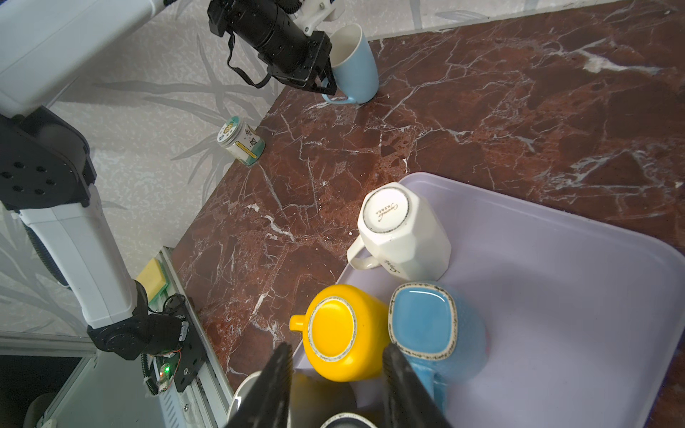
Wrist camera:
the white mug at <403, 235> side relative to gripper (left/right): right
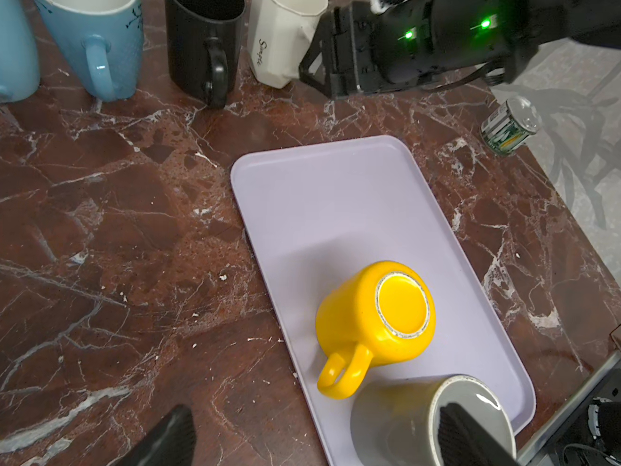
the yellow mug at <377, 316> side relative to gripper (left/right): right
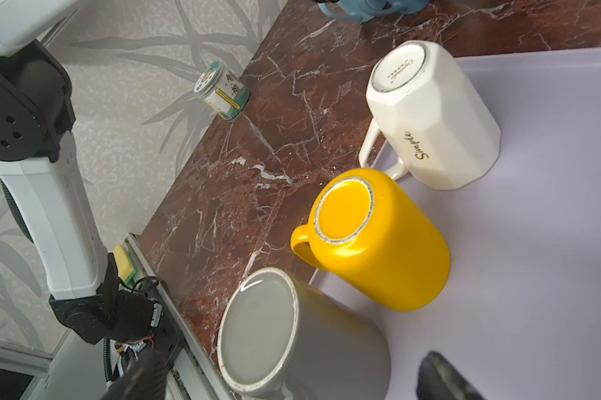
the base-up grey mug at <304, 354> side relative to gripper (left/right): right
